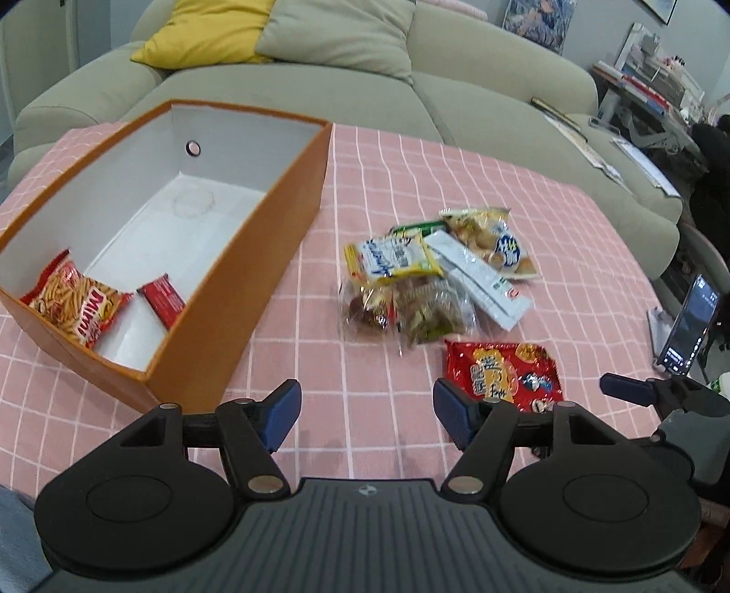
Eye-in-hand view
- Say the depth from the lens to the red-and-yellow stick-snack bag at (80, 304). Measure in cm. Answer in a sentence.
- The camera is 21.4 cm from the red-and-yellow stick-snack bag at (80, 304).
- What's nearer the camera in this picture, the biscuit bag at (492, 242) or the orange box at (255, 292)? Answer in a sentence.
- The nearer one is the orange box.
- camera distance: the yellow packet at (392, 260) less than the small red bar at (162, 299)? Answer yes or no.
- No
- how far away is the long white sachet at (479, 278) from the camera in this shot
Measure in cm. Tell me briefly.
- 34.2 cm, roughly.
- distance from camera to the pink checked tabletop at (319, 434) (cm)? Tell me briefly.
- Roughly 24.5 cm from the viewpoint.
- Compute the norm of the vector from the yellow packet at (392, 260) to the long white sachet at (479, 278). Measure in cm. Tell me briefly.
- Somewhere around 9.4 cm.
